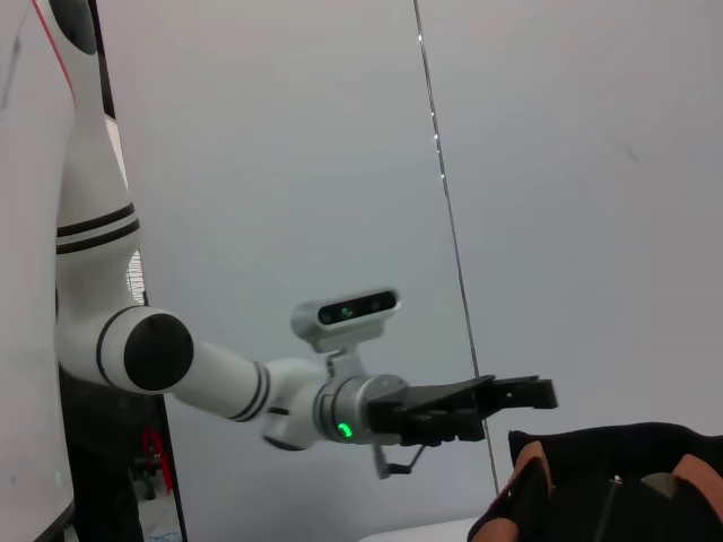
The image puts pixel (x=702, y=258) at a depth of 882 mm.
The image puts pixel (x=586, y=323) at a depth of 880 mm.
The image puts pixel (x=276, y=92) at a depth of 876 mm.
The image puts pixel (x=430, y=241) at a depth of 877 mm.
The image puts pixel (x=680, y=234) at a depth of 882 mm.
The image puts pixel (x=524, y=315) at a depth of 879 mm.
